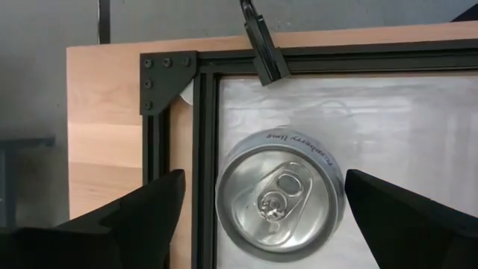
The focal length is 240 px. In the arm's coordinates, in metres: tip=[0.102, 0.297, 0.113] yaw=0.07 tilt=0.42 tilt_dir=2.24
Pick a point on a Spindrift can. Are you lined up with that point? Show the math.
Spindrift can: at (281, 199)
Going straight down, the gripper lands at: (266, 176)
Offset right in the image ~ 0.007 m
Offset up in the image ~ -0.011 m
Image right, in the arm's axes = (cos(yaw), sin(yaw)) = (cos(0.07), sin(0.07)) = (0.998, 0.070)
Image up, in the arm's axes = (-sin(yaw), cos(yaw)) = (-0.070, 0.998)
Move = offset right * image right + offset up * image up = 0.007 * (0.998, 0.070) + (-0.011) * (-0.070, 0.998) = (0.008, -0.010) m
Goal = tip + move = (0.102, 0.297) + (0.008, -0.010) = (0.110, 0.287) m
Length of the move = sqrt(0.008**2 + (-0.010)**2) = 0.013 m
Lined up (within 0.02 m)? 0.013 < 0.02, so yes
